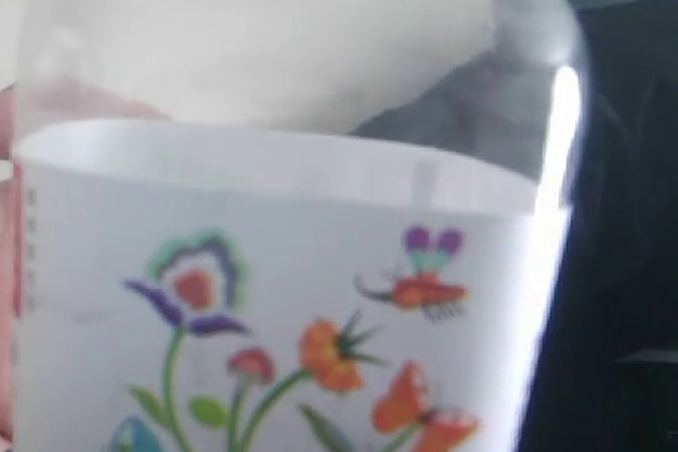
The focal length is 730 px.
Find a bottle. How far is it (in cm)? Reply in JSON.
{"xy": [294, 178], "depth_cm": 6.5}
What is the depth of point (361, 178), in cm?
6.5
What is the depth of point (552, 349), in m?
0.532
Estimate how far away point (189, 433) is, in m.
0.068
